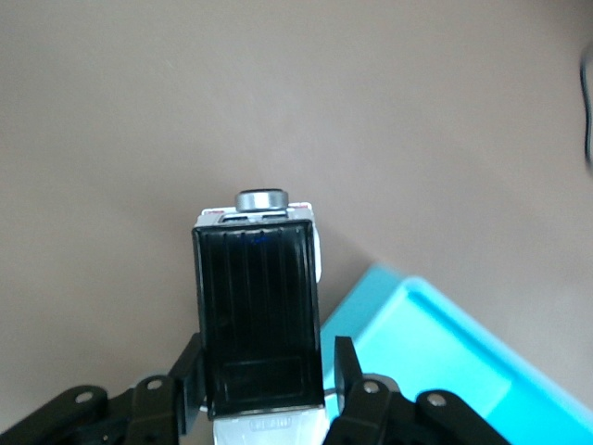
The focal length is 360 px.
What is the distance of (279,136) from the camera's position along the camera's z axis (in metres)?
0.355

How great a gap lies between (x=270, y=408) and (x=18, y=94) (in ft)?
1.212

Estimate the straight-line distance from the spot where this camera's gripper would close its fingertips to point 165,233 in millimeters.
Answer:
235

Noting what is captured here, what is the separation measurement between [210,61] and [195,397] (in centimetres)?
30.7

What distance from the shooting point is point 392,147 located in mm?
366

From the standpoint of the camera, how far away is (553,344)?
40.9 cm

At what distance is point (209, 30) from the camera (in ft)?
1.108

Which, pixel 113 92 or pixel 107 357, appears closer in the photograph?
pixel 113 92

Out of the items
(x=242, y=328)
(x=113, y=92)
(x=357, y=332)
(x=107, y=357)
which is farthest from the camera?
(x=107, y=357)

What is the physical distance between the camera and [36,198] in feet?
1.127

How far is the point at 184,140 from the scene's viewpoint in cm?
34.8

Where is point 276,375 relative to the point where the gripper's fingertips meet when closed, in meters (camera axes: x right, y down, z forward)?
(0.002, -0.001, -0.026)

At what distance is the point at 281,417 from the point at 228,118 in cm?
28.1

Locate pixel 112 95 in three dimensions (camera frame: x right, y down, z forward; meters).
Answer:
(-0.177, -0.122, 0.338)

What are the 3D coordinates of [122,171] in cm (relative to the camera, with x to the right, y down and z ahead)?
(-17.1, -5.1, 34.7)

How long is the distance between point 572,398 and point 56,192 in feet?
2.005

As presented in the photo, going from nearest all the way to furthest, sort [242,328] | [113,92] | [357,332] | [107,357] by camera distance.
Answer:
[242,328] → [357,332] → [113,92] → [107,357]

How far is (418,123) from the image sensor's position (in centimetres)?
36.5

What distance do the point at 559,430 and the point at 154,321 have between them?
1.351 ft

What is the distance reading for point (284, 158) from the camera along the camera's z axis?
1.175ft

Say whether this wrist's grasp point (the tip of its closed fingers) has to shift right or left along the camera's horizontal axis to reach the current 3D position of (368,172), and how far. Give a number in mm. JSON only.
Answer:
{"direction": "right", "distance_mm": 82}

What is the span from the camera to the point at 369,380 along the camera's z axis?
11.6 centimetres

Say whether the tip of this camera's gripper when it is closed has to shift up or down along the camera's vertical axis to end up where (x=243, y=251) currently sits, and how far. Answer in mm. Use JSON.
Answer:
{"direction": "up", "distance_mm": 50}

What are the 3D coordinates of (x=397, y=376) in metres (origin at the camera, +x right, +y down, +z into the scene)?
(0.109, 0.169, 0.395)

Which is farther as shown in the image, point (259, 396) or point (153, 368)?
point (153, 368)

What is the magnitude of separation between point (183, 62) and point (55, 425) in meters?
0.323
